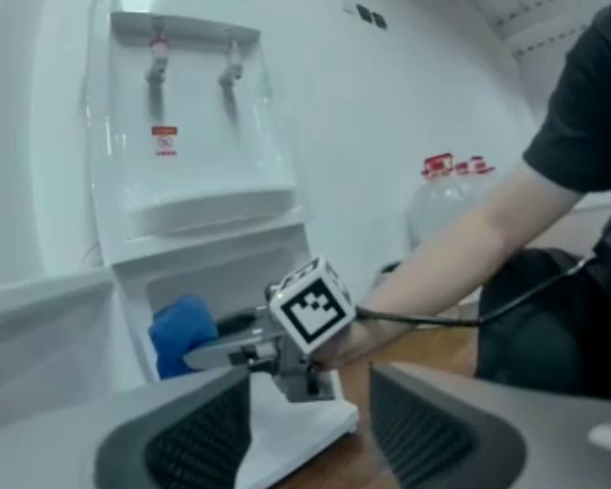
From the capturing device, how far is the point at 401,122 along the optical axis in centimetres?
112.3

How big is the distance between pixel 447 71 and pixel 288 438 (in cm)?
212.8

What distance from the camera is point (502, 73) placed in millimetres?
2437

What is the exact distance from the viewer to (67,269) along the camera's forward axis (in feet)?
1.37

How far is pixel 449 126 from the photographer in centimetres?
140.3

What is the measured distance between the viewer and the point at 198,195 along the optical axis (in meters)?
0.28

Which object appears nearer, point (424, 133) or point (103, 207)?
point (103, 207)

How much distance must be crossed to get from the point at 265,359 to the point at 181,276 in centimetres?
18.1

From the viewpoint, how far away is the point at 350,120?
3.067ft

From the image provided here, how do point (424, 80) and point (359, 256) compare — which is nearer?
point (359, 256)

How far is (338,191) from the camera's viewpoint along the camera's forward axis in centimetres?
87.1

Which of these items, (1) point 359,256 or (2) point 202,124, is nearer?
(2) point 202,124

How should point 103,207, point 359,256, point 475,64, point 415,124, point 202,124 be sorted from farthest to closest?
point 475,64
point 415,124
point 359,256
point 202,124
point 103,207

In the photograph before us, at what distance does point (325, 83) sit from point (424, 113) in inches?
26.74

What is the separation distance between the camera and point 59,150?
0.41 m

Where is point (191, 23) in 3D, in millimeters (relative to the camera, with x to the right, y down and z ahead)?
(-173, -338, 315)

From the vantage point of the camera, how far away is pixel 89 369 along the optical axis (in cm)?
20.9

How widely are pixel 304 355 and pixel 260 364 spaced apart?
52 mm

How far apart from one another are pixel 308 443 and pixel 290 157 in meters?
0.45

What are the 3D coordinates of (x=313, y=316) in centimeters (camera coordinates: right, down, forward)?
(0.8, 7.1, 25.6)

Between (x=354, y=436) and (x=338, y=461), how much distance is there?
59mm

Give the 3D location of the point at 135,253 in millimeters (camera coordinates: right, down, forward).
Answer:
(-187, 11, 262)

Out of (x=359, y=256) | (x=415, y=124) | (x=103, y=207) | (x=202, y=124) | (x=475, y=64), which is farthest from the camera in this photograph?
(x=475, y=64)
